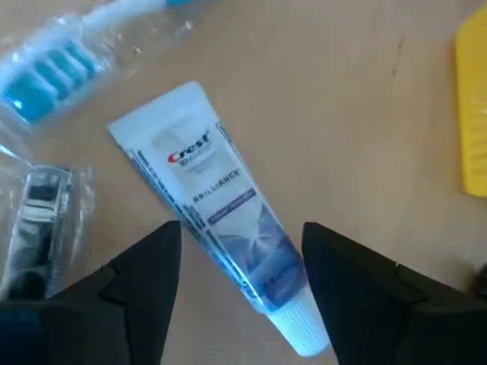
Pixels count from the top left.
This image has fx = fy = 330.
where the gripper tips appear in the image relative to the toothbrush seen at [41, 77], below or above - Below
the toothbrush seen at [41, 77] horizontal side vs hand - Left
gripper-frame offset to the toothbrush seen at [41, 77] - 0.062 m to the left; 0.051 m up; 0.005 m forward
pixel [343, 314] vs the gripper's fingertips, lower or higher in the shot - Lower
